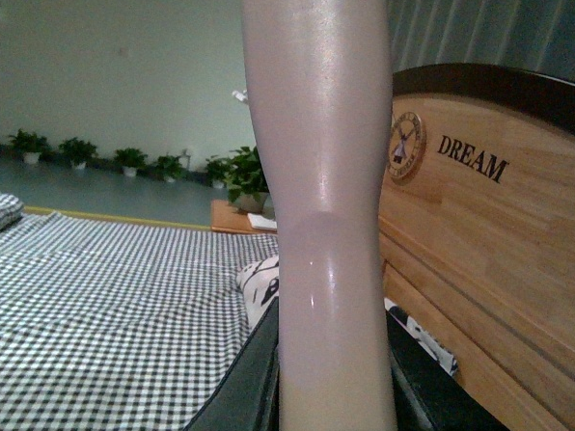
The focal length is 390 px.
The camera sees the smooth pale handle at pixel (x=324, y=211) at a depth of 3.2 inches.
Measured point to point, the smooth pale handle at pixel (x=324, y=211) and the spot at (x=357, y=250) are 0.4 inches apart.
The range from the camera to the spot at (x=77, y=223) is 57.5 inches.
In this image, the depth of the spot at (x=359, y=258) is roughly 3.1 inches.
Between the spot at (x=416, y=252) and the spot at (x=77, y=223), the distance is 49.3 inches.
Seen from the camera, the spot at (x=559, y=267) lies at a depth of 20.0 inches.
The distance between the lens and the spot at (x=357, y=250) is 3.1 inches.
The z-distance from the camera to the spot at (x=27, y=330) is 32.0 inches.
